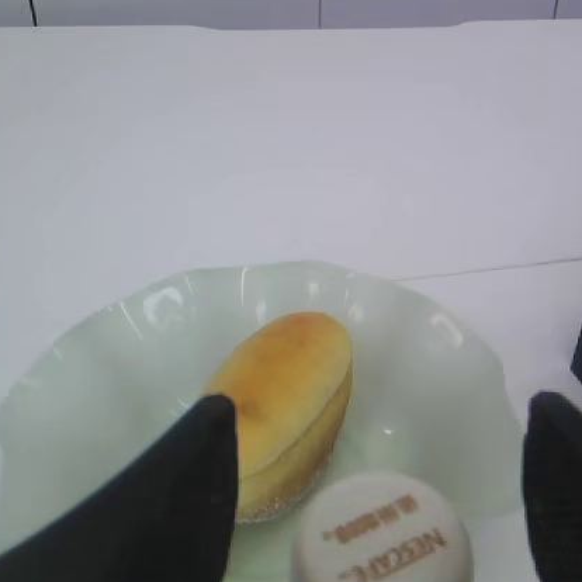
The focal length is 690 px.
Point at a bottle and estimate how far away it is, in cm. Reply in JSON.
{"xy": [383, 547], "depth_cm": 11.5}
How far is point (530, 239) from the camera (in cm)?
52.8
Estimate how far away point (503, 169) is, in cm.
62.8
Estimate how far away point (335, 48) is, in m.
0.909
